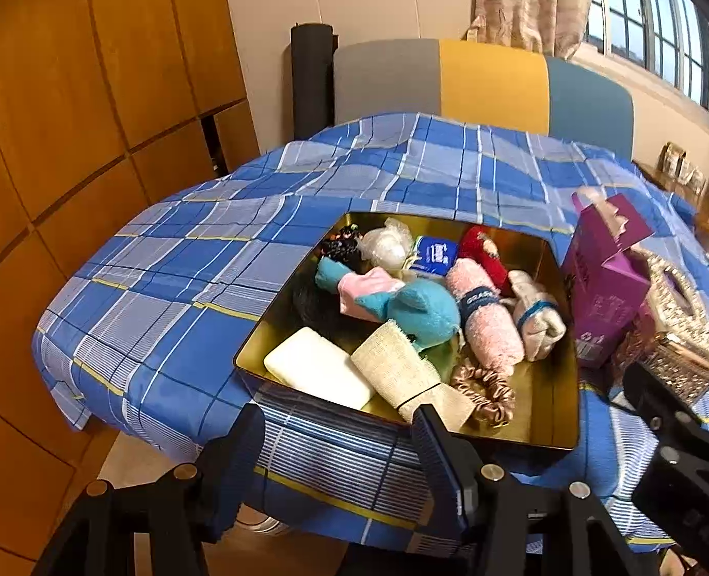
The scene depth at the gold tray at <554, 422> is 0.21 meters.
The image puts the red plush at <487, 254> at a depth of 0.34 meters.
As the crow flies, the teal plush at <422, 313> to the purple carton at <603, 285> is 0.16 meters.
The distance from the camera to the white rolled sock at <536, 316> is 0.25 meters.
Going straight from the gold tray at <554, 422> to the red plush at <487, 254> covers 0.20 meters.
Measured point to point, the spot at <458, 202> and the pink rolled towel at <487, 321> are 0.33 meters apart.
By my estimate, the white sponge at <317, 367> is 0.27 meters from the camera.
